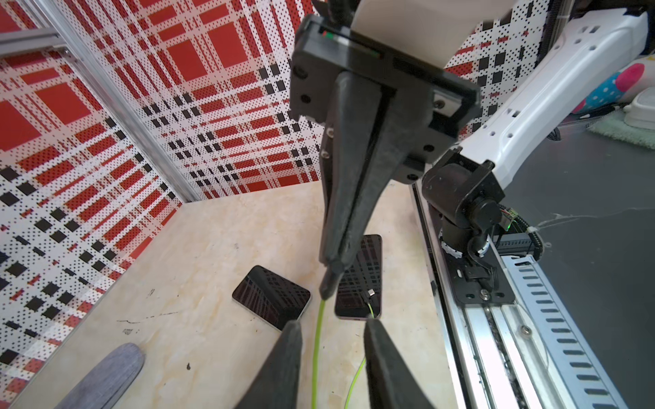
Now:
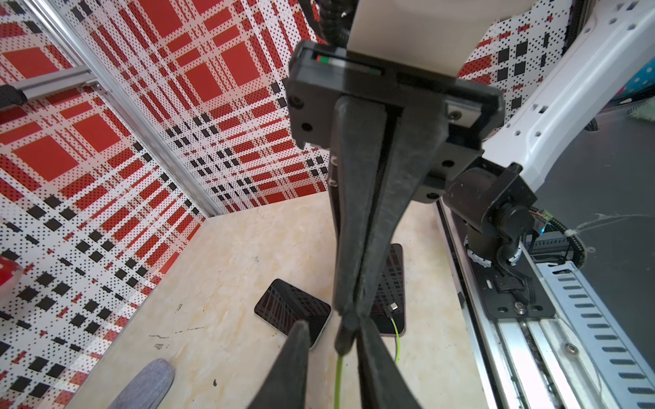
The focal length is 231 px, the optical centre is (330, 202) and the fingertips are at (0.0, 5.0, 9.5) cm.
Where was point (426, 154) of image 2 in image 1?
[412, 133]
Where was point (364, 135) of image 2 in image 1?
[360, 110]
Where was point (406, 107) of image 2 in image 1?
[398, 90]
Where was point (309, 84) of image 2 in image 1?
[314, 56]
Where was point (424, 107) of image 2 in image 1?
[414, 92]
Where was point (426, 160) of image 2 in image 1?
[411, 138]
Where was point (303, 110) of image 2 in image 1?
[305, 81]
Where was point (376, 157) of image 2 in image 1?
[368, 131]
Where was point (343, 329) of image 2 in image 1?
[329, 274]
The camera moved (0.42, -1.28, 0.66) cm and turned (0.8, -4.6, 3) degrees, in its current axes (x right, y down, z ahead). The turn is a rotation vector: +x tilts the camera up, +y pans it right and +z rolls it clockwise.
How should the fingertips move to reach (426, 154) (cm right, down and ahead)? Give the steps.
Same point in image 1: (412, 133)
Lens distortion: small
With the camera's turn undone = (412, 133) rotated by (-0.8, 4.6, -3) degrees = (429, 130)
Disparity in y = 130 - 154 = -24 px
Pixels from centre = 130 - 202 = -72 px
Depth = (focal length × move down - pixels from centre × move ahead) / disparity = (231 × (-1.28) - (-72) × 0.66) / (-24) = (-295.68 - (-47.52)) / (-24) = -248.16 / (-24) = 10.3 cm
Right of the camera = (x - centre x) × depth / focal length = (426 - 330) × 10.3 / 231 = 4.3 cm
Down from the camera = (y - centre y) × depth / focal length = (154 - 202) × 10.3 / 231 = -2.1 cm
From the fingertips = (right, down, depth) - fingertips = (4.3, -2.1, 10.3) - (0.0, 5.0, 9.5) = (4.3, -7.1, 0.8) cm
Would the fingertips close on that exact spot? no
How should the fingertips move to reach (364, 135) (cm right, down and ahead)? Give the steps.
Same point in image 1: (360, 110)
Lens distortion: small
With the camera's turn undone = (360, 110) rotated by (-0.8, 4.6, -3) degrees = (374, 111)
Disparity in y = 111 - 135 = -24 px
Pixels from centre = 111 - 202 = -91 px
Depth = (focal length × move down - pixels from centre × move ahead) / disparity = (231 × (-1.28) - (-91) × 0.66) / (-24) = (-295.68 - (-60.06)) / (-24) = -235.62 / (-24) = 9.8 cm
Right of the camera ≈ 1.4 cm
Down from the camera ≈ -2.7 cm
From the fingertips = (right, down, depth) - fingertips = (1.4, -2.7, 9.8) - (0.0, 5.0, 9.5) = (1.4, -7.7, 0.3) cm
Would the fingertips close on that exact spot? no
